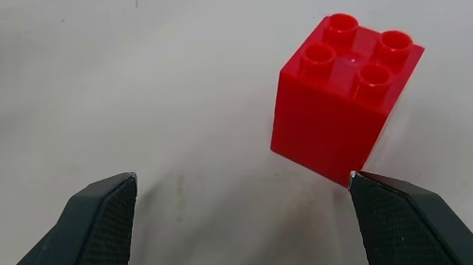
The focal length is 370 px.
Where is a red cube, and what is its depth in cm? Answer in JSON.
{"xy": [342, 82], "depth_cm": 10.8}
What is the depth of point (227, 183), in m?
0.133
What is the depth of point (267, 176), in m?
0.134
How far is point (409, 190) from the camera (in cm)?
7.9
